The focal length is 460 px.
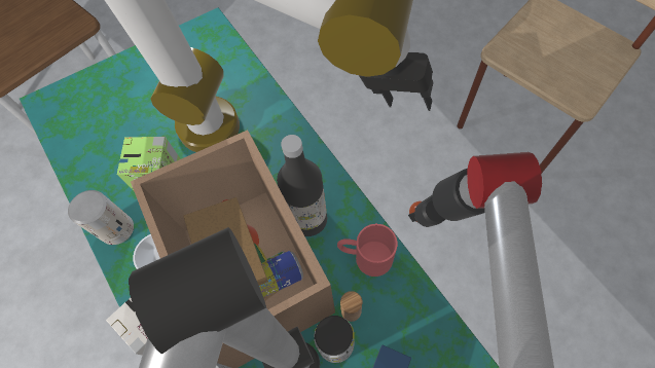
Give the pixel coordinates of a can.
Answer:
(101, 217)

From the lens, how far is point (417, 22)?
2.25 metres

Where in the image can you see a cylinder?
[351,305]

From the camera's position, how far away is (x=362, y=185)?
1.87 m

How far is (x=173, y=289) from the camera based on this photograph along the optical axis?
0.26 meters

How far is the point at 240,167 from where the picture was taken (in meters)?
0.84

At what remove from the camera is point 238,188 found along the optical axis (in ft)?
2.97

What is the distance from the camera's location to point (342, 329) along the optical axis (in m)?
0.73

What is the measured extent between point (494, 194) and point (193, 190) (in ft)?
1.72

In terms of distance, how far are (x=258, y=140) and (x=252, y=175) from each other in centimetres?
16.4

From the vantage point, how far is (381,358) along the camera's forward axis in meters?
0.75

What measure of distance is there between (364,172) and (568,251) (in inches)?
33.74

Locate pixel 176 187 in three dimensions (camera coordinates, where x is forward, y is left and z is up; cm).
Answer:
(80.4, 25.6, -0.7)

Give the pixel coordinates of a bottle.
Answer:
[302,187]

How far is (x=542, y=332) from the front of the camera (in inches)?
17.78

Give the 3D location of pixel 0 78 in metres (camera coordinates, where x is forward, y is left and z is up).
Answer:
(1.597, 1.070, 0.346)
